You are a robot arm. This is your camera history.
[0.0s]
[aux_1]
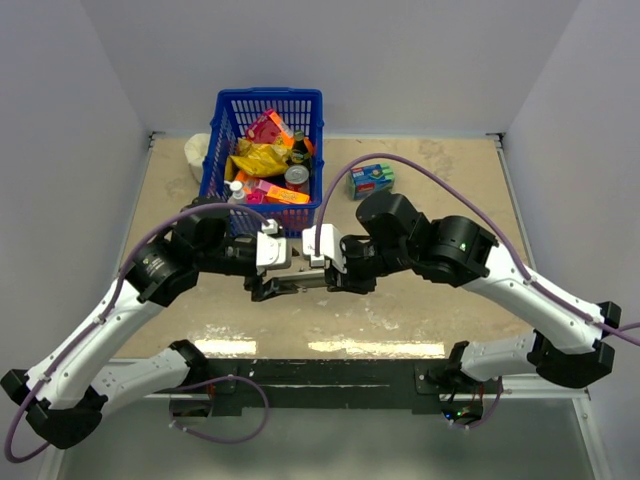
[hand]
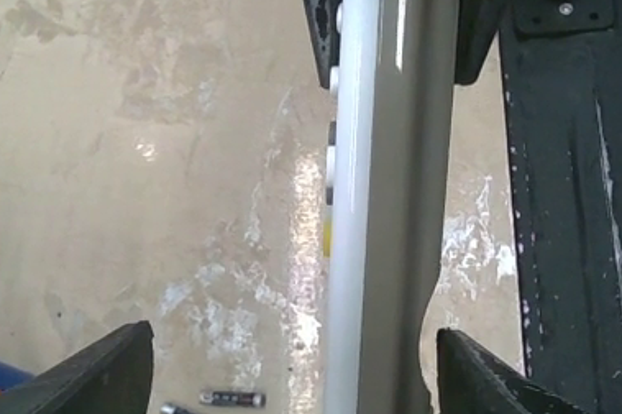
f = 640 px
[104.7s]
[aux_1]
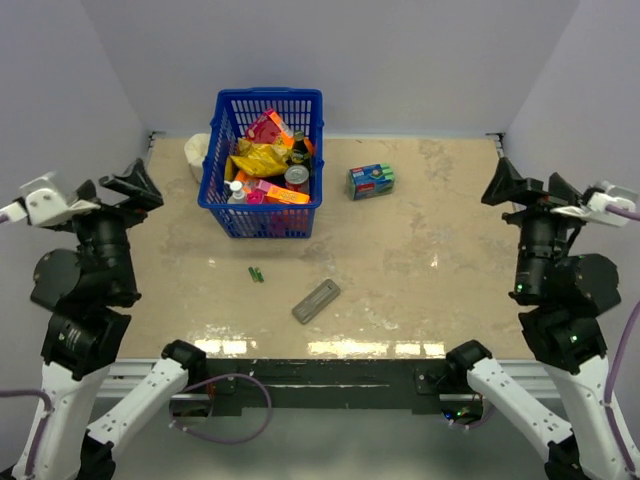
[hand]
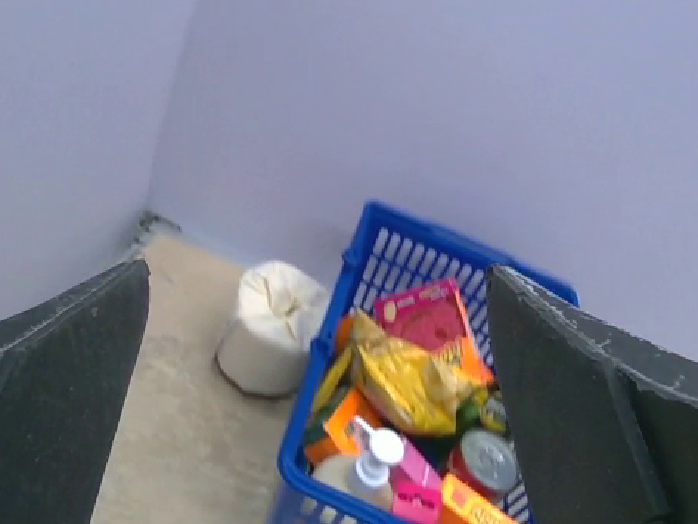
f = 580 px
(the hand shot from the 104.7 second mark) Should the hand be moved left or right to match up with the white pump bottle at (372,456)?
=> Right, judging by the image.
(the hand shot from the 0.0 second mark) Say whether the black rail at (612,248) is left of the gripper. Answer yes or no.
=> No.
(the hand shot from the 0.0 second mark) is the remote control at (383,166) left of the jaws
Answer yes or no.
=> No.
